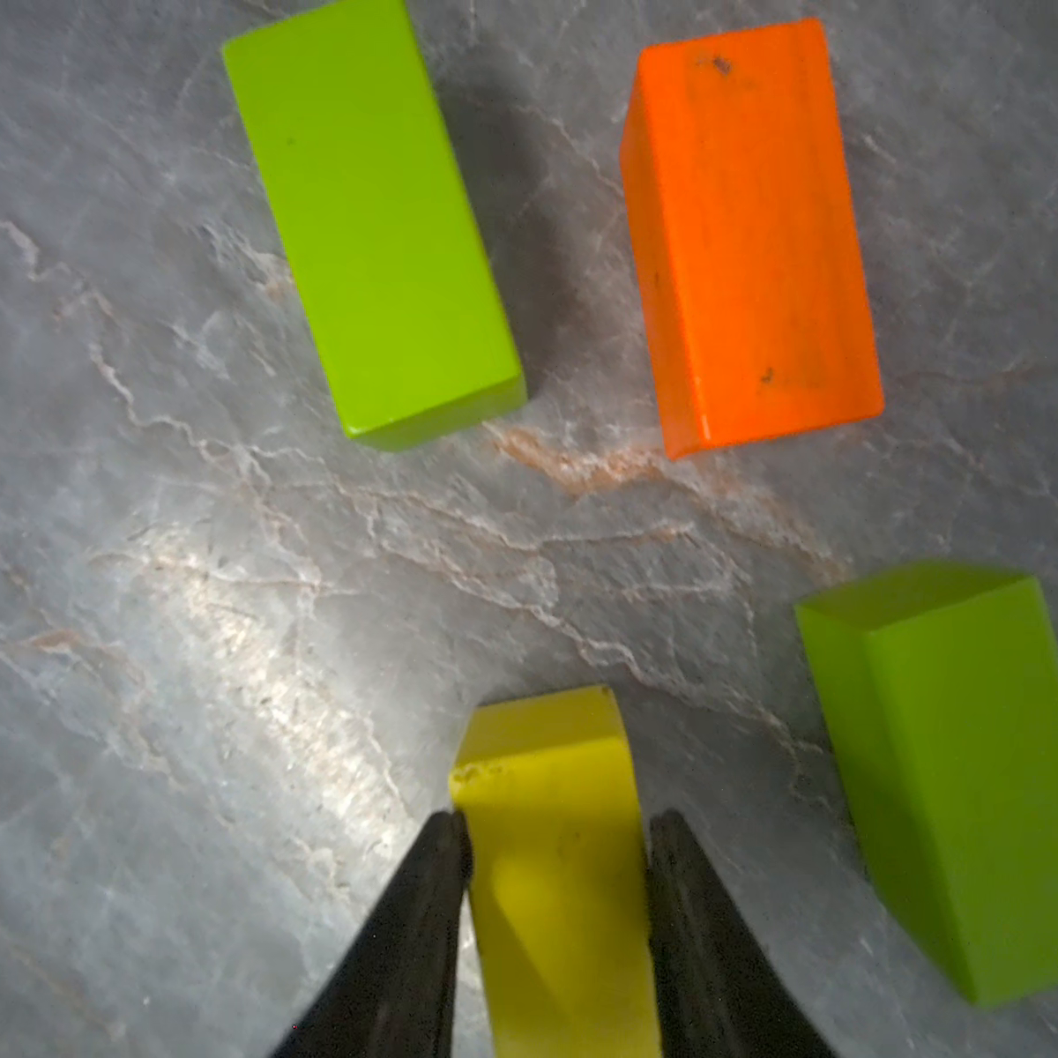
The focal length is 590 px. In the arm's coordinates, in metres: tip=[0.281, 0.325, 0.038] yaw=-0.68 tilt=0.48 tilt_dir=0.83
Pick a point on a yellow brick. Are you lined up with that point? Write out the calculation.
Yellow brick: pixel (545, 741)
Spot straight below the gripper: (548, 855)
Offset right in the picture ≈ 0.000 m
Offset up in the picture ≈ 0.016 m
Picture right, in the arm's axes = (cos(yaw), sin(yaw)) = (cos(-0.68), sin(-0.68)) = (0.778, -0.629)
Picture up, in the arm's axes = (-sin(yaw), cos(yaw)) = (0.629, 0.778)
Move = offset right * picture right + offset up * picture up = 0.000 * (0.778, -0.629) + 0.016 * (0.629, 0.778) = (0.010, 0.012) m
New position = tip + move = (0.281, 0.325) + (0.010, 0.012) = (0.291, 0.337) m
Distance to move = sqrt(0.010^2 + 0.012^2) = 0.016 m
Lined up (within 0.02 m)? 0.016 < 0.02, so yes
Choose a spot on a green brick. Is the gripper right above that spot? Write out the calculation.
Green brick: pixel (375, 230)
Spot straight below the gripper: (548, 855)
Offset right in the picture ≈ -0.027 m
Offset up in the picture ≈ 0.091 m
Picture right, in the arm's axes = (cos(yaw), sin(yaw)) = (cos(-0.68), sin(-0.68)) = (0.778, -0.629)
Picture up, in the arm's axes = (-sin(yaw), cos(yaw)) = (0.629, 0.778)
Move = offset right * picture right + offset up * picture up = -0.027 * (0.778, -0.629) + 0.091 * (0.629, 0.778) = (0.036, 0.088) m
New position = tip + move = (0.281, 0.325) + (0.036, 0.088) = (0.317, 0.413) m
Distance to move = sqrt(0.036^2 + 0.088^2) = 0.095 m
Lined up (within 0.02 m)? 0.095 >= 0.02, so no
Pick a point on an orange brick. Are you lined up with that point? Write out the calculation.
Orange brick: pixel (748, 239)
Spot straight below the gripper: (548, 855)
Offset right in the picture ≈ 0.030 m
Offset up in the picture ≈ 0.091 m
Picture right, in the arm's axes = (cos(yaw), sin(yaw)) = (cos(-0.68), sin(-0.68)) = (0.778, -0.629)
Picture up, in the arm's axes = (-sin(yaw), cos(yaw)) = (0.629, 0.778)
Move = offset right * picture right + offset up * picture up = 0.030 * (0.778, -0.629) + 0.091 * (0.629, 0.778) = (0.081, 0.052) m
New position = tip + move = (0.281, 0.325) + (0.081, 0.052) = (0.362, 0.377) m
Distance to move = sqrt(0.081^2 + 0.052^2) = 0.096 m
Lined up (within 0.02 m)? 0.096 >= 0.02, so no
